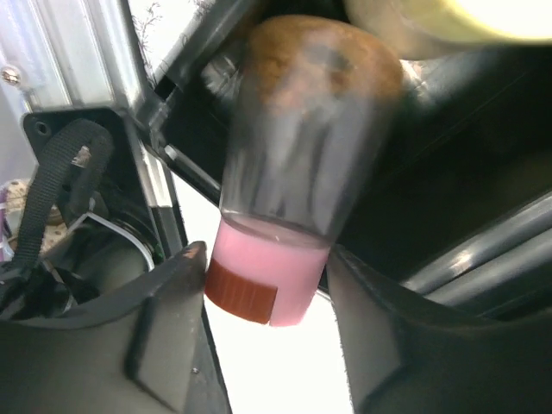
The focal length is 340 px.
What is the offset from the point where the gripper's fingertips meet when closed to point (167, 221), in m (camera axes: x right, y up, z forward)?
(-0.068, 0.010, 0.082)

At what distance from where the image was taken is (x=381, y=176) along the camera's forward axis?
18.9cm

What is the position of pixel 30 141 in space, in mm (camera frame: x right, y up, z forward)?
(-152, 44, 213)

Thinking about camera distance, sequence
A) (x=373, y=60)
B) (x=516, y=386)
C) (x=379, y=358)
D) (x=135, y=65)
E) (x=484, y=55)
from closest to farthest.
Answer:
(x=516, y=386) < (x=379, y=358) < (x=373, y=60) < (x=484, y=55) < (x=135, y=65)

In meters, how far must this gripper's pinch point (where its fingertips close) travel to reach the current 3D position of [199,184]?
0.045

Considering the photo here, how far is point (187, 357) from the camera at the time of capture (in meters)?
0.118

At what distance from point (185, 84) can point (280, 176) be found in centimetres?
4.3

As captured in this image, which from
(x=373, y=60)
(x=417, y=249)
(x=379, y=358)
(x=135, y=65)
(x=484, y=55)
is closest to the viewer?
(x=379, y=358)

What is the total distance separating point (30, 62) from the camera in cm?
19.2

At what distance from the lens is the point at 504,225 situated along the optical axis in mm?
108

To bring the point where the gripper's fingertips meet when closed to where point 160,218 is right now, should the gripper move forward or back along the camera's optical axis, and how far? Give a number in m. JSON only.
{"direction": "forward", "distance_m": 0.082}

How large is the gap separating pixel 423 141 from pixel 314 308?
137 mm

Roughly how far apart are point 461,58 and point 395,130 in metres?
0.043

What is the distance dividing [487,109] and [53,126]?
0.242 meters

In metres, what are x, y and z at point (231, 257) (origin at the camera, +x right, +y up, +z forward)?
(-0.014, -0.018, 0.127)

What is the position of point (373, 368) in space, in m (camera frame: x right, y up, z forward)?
(0.026, -0.039, 0.083)

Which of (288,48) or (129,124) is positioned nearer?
(288,48)

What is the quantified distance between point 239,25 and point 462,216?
102 millimetres

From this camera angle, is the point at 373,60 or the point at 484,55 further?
the point at 484,55

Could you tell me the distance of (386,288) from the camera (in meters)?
0.093

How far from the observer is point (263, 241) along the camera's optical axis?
12.3cm

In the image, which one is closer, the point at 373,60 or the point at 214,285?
the point at 373,60

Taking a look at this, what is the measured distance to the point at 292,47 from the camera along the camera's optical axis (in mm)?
112

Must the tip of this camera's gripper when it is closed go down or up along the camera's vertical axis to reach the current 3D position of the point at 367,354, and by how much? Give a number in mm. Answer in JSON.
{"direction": "down", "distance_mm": 20}

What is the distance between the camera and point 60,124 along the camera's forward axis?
0.674 ft

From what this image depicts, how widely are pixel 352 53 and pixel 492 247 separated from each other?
79mm

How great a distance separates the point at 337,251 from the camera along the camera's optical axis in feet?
0.431
